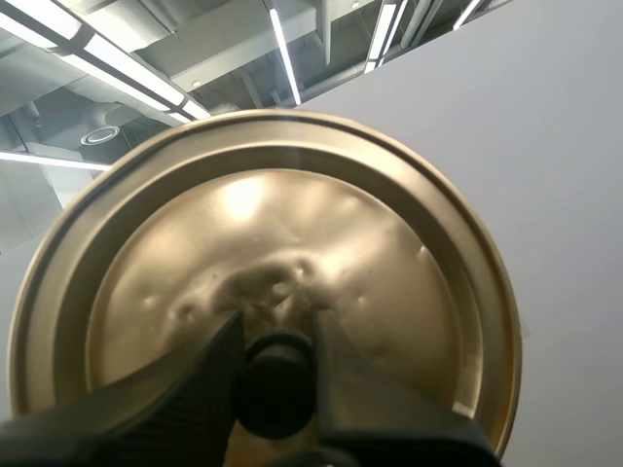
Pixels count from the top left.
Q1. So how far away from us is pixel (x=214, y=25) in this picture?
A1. I'd estimate 241.9cm.

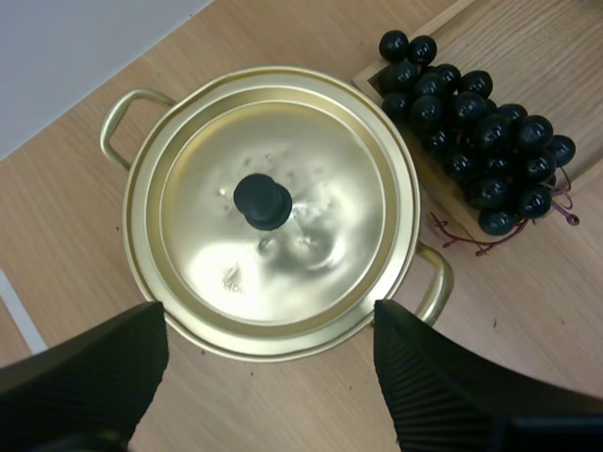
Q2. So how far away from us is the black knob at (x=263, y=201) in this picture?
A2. I'd estimate 18.1cm.

